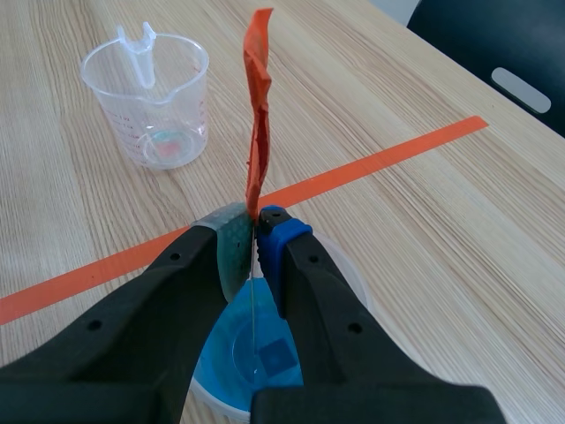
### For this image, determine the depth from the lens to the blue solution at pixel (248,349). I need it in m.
Roughly 0.225 m

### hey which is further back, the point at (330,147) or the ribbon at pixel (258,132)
The point at (330,147)

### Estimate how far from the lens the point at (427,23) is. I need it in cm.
Roughly 59.3 cm

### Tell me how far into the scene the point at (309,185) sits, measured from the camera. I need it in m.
Roughly 0.316 m

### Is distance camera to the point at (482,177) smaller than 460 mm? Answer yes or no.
Yes

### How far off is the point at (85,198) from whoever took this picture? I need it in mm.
Roughly 293 mm

